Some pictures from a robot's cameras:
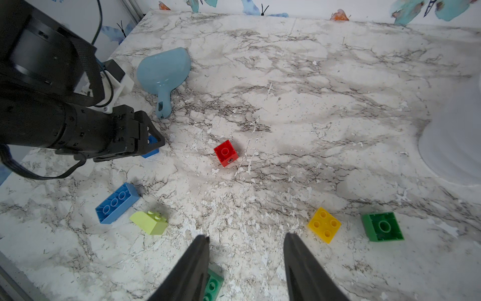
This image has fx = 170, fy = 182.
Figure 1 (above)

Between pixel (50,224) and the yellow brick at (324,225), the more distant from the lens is pixel (50,224).
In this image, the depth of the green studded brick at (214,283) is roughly 8.9 inches.
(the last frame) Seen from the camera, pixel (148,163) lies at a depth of 13.4 inches.
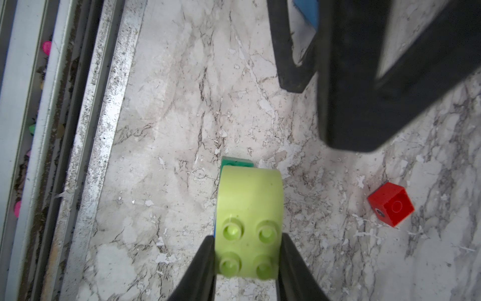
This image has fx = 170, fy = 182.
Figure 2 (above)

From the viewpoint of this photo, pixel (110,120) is 7.0 inches away.
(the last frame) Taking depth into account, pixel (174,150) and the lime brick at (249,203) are 4.8 inches apart.
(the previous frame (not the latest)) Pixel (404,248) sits 8.7 inches from the camera.
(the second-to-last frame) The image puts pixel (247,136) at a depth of 12.8 inches.
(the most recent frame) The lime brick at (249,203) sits 3.0 inches from the camera.
